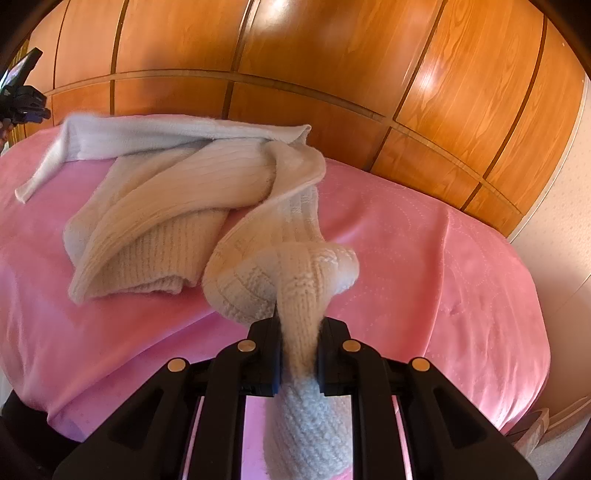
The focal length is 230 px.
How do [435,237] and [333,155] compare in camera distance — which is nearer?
[435,237]

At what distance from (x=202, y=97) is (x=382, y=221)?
520 millimetres

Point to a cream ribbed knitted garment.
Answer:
(177,207)

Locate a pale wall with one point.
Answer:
(562, 222)

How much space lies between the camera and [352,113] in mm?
476

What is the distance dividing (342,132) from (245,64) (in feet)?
0.98

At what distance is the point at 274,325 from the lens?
9.3 cm

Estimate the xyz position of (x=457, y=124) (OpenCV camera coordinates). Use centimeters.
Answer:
(44.7, -33.4, 43.3)

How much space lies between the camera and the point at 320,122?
50.4 cm

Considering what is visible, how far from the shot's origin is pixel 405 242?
369mm

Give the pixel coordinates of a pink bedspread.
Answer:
(443, 259)

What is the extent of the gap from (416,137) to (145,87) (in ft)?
2.48

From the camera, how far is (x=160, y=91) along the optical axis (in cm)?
43.0

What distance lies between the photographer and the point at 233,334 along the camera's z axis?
0.649ft

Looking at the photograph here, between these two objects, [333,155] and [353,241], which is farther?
[333,155]

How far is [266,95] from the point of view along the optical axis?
45.7cm

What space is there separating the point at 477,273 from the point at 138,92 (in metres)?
1.00

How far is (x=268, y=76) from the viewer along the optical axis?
42.2 centimetres

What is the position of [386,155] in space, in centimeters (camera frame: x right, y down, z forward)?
(25.3, -25.1, 54.9)
